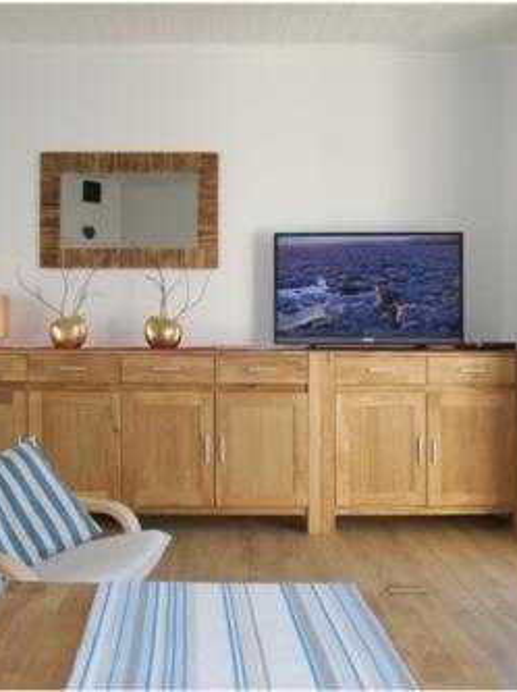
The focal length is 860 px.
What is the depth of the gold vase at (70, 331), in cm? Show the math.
Edges: (49, 331), (87, 331)
Real size ≈ 18.7 cm
Size in pixels = 87 − 49 = 38 px
Depth = focal length × real size / size in pixels = 860 × 18.7 / 38 = 423.2 cm
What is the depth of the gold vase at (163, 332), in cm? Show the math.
Edges: (143, 332), (182, 332)
Real size ≈ 19.2 cm
Size in pixels = 182 − 143 = 39 px
Depth = focal length × real size / size in pixels = 860 × 19.2 / 39 = 423.4 cm
